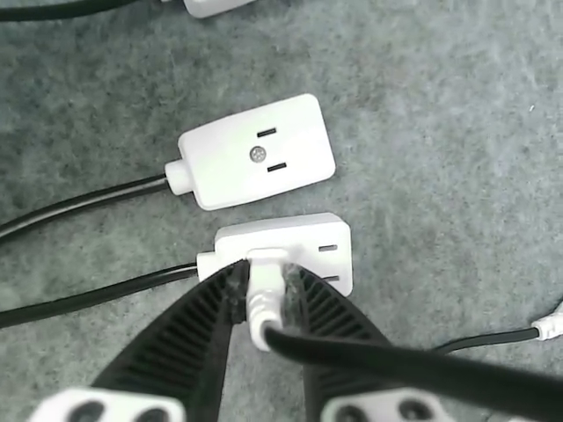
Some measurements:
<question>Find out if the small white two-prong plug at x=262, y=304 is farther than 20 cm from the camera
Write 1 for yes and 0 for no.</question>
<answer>0</answer>
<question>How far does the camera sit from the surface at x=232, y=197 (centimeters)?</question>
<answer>Close to 12.9 cm.</answer>
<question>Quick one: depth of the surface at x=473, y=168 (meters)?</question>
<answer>Maybe 0.169 m.</answer>
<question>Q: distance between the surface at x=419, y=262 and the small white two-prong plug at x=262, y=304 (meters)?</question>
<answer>Best guess: 0.084 m.</answer>
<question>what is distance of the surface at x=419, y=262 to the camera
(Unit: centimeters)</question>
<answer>Close to 16.7 cm.</answer>
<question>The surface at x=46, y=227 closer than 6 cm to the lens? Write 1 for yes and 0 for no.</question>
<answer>0</answer>
